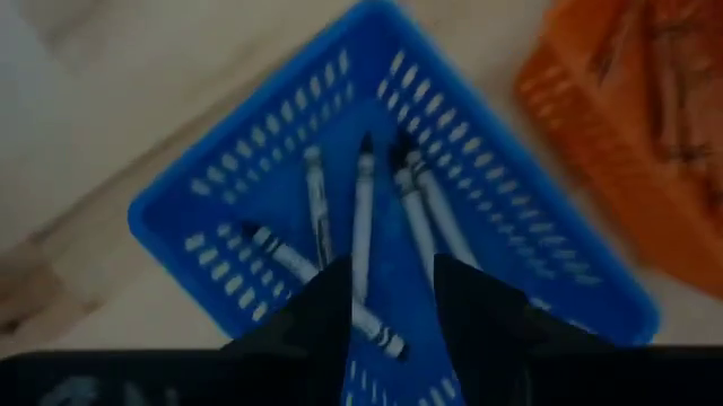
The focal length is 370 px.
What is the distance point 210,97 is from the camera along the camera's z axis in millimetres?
174

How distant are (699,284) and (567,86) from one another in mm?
101

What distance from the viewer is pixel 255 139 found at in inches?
5.35

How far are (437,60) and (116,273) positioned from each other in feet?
0.568

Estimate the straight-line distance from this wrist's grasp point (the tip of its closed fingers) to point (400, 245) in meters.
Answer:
0.070

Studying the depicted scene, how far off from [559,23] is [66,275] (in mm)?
237

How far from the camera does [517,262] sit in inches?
7.05

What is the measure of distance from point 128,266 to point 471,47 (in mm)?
199

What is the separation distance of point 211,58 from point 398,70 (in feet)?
0.306

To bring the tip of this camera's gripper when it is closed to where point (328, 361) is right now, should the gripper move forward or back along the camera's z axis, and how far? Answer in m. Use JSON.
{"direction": "back", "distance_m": 0.036}

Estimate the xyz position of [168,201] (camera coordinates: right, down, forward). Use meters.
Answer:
(-0.067, -0.002, 0.124)

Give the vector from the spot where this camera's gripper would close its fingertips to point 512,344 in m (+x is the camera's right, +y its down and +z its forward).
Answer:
(0.015, 0.005, -0.047)

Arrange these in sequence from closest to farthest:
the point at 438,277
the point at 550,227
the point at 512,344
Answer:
the point at 512,344 → the point at 438,277 → the point at 550,227

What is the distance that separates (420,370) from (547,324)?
13.4cm

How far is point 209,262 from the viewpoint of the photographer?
0.137 m

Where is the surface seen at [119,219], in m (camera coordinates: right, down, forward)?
(-0.117, 0.006, 0.173)

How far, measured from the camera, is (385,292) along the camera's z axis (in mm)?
180

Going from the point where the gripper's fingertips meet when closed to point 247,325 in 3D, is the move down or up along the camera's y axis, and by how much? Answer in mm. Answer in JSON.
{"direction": "down", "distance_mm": 23}

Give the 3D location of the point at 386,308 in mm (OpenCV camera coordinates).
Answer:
(11, 50, 180)

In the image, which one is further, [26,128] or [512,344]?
[26,128]

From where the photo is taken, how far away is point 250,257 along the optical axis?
0.165 meters

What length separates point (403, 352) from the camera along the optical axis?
17.2 cm

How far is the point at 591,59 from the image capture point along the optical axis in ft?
0.596

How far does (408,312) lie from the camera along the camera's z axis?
181 millimetres

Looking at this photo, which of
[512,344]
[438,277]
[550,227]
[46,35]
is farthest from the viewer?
[46,35]

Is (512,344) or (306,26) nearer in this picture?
(512,344)
